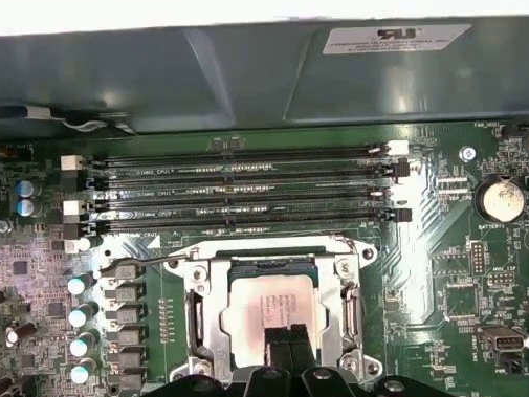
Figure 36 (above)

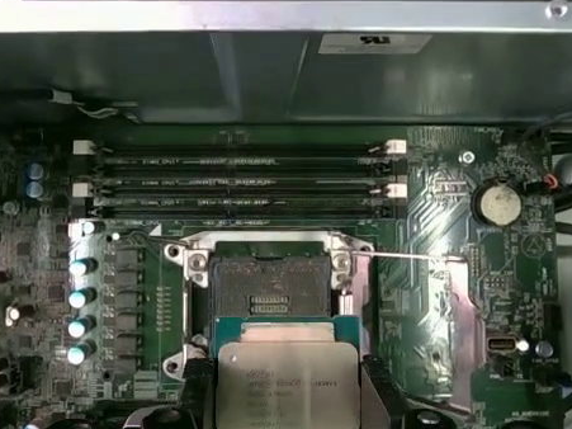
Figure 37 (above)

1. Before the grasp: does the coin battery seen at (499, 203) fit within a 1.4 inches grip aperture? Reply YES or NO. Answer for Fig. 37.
YES
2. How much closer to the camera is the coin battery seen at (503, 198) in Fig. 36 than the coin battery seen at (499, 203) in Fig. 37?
1.8 inches
